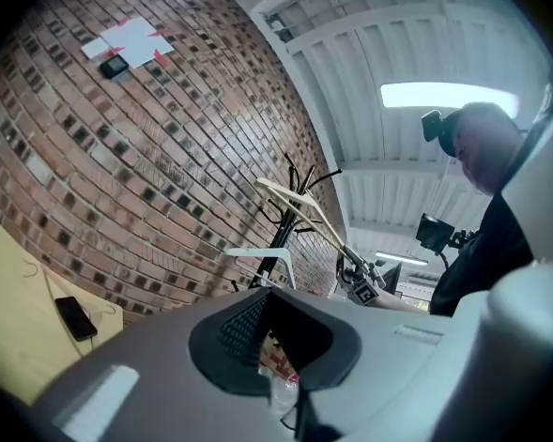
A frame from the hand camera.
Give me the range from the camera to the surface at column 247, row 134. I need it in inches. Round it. Somewhere near 26 in.
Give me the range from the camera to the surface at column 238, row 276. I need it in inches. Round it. Somewhere near 29 in.
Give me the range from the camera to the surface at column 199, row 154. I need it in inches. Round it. Somewhere near 19 in.
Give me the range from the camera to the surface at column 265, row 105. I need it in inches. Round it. Somewhere near 28 in.
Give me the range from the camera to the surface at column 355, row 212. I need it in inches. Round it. Somewhere near 106 in.
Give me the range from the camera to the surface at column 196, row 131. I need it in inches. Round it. Somewhere near 18 in.
